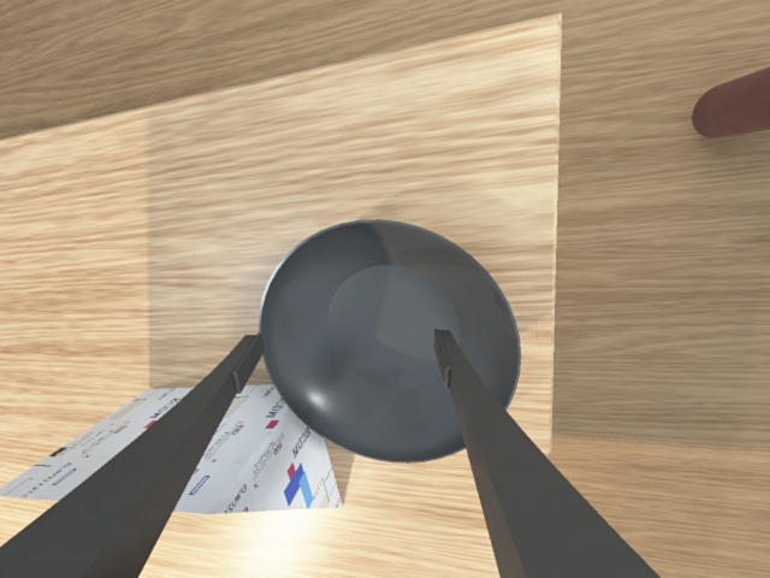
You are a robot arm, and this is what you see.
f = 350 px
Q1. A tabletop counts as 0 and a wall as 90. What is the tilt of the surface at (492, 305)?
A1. approximately 50°

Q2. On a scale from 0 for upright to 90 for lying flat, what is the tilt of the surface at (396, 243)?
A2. approximately 48°

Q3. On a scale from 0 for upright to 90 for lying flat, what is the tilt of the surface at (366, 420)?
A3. approximately 46°

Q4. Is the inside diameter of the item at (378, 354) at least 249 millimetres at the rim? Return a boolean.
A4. false

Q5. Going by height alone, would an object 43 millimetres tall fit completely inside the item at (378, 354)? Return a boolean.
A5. false

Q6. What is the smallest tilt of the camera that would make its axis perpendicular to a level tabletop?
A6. approximately 23°

